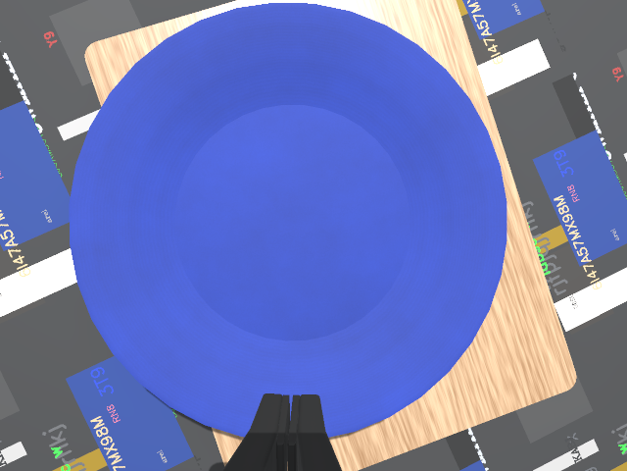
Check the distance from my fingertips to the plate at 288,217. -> ~146 mm
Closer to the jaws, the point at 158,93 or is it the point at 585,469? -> the point at 158,93
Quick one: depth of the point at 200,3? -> ~295 mm
